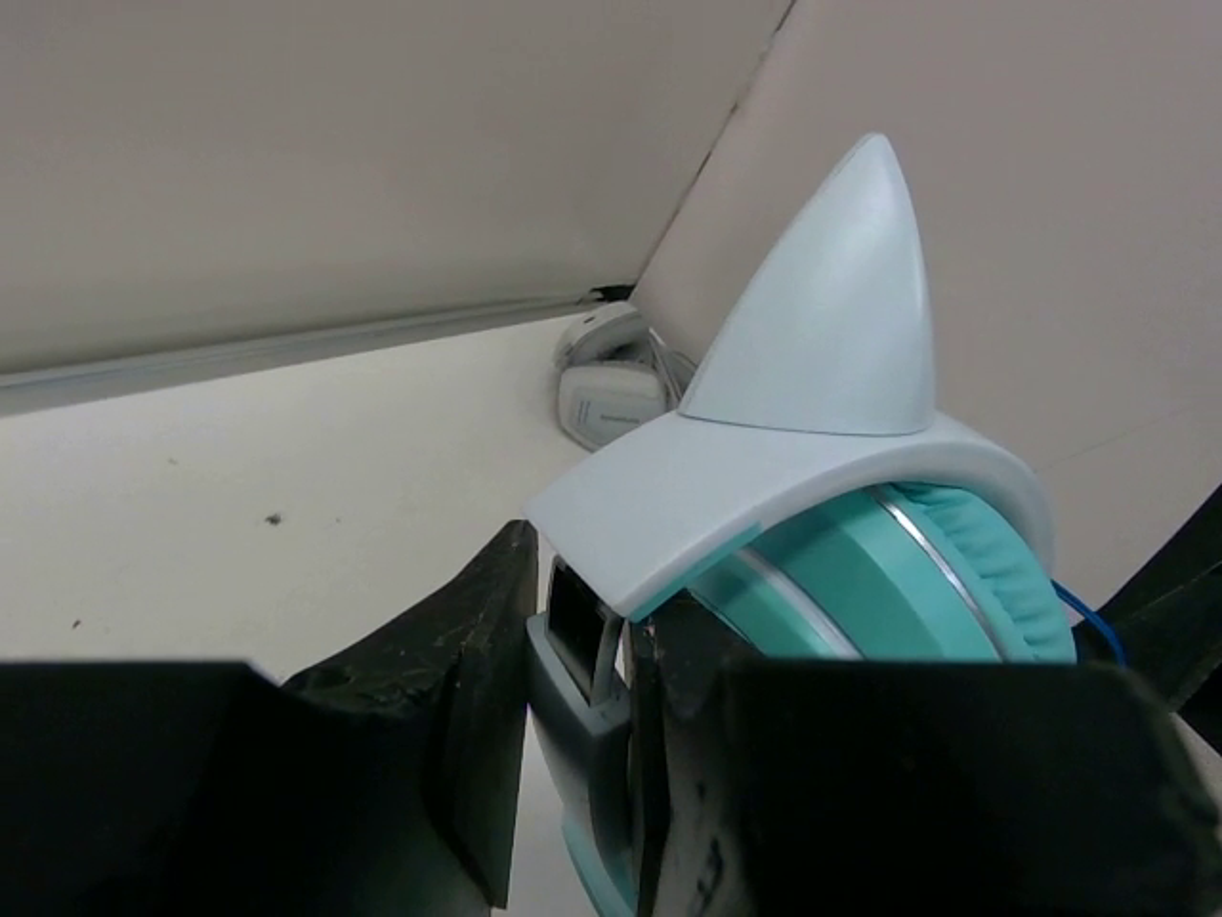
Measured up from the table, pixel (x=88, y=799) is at 47 centimeters.
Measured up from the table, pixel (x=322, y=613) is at 0 centimeters.
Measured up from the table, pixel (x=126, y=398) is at 0 centimeters.
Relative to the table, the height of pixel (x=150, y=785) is 47 centimeters.
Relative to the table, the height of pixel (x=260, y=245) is 10 centimeters.
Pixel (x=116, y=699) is 47 centimeters above the table.
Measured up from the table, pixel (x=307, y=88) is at 23 centimeters.
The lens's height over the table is 51 centimeters.
